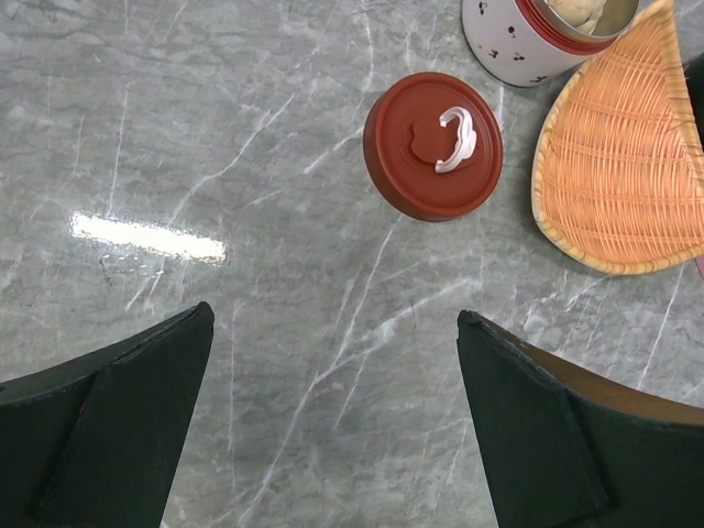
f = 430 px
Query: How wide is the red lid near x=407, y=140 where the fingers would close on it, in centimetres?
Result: 11.3 cm
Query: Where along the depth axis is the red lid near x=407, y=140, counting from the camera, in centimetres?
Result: 32.3 cm
